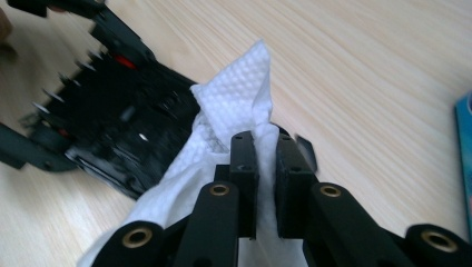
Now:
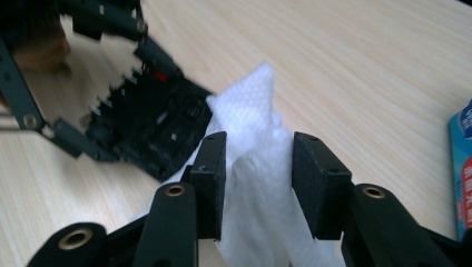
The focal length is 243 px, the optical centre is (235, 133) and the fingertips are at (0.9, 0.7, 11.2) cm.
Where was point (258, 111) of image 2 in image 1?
[255, 105]
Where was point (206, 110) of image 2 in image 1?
[183, 103]
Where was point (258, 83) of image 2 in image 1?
[254, 70]
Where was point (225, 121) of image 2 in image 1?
[216, 118]
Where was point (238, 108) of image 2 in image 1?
[231, 101]
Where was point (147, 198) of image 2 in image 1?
[119, 212]
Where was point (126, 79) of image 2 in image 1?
[82, 65]
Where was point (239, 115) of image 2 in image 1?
[233, 110]
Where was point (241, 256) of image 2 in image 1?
out of view
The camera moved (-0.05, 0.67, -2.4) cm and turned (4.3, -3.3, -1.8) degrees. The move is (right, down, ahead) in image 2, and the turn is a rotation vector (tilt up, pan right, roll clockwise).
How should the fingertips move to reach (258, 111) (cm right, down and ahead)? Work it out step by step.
In image 1: (255, 105)
Lens distortion: small
With the camera's turn undone = (255, 105) rotated by (-4.3, 3.3, 1.8) degrees = (270, 124)
Shift in y = 124 - 111 = 13 px
Pixels from centre = 124 - 133 = -9 px
Depth = (focal length · move down - pixels from centre · move ahead) / shift = (243 · 0.67 - (-9) · (-2.4)) / 13 = (162.81 - 21.6) / 13 = 141.21 / 13 = 10.9 cm
Right of the camera = (x - centre x) · depth / focal length = (258 - 235) · 10.9 / 243 = 1.0 cm
Down from the camera = (y - centre y) · depth / focal length = (111 - 133) · 10.9 / 243 = -1.0 cm
Offset = (right, down, depth) - fingertips = (1.0, -1.0, 10.9) - (0.9, 0.7, 11.2) = (0.1, -1.7, -0.3) cm
Would the fingertips close on that exact spot? maybe
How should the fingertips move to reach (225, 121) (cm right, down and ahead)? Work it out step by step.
In image 1: (216, 118)
Lens distortion: small
With the camera's turn undone = (216, 118) rotated by (-4.3, 3.3, 1.8) degrees = (230, 136)
Shift in y = 136 - 121 = 15 px
Pixels from centre = 136 - 133 = 3 px
Depth = (focal length · move down - pixels from centre · move ahead) / shift = (243 · 0.67 - 3 · (-2.4)) / 15 = (162.81 - (-7.2)) / 15 = 170.01 / 15 = 11.3 cm
Right of the camera = (x - centre x) · depth / focal length = (225 - 235) · 11.3 / 243 = -0.5 cm
Down from the camera = (y - centre y) · depth / focal length = (121 - 133) · 11.3 / 243 = -0.6 cm
Offset = (right, down, depth) - fingertips = (-0.5, -0.6, 11.3) - (0.9, 0.7, 11.2) = (-1.4, -1.3, 0.1) cm
Would the fingertips close on that exact spot? maybe
